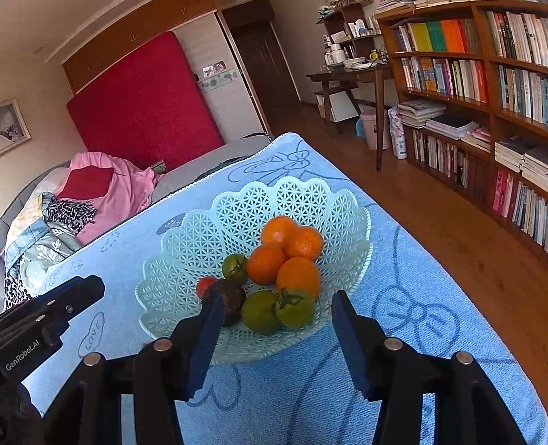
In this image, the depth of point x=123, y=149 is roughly 109.5 inches.
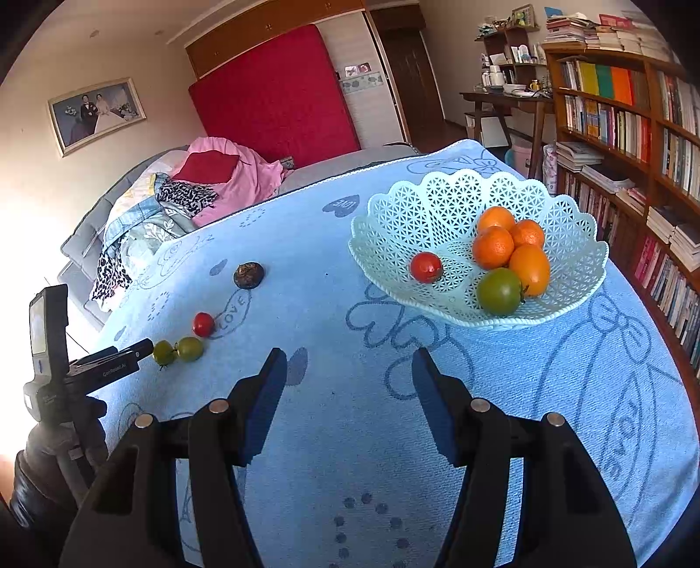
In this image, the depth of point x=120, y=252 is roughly 37.0 inches.
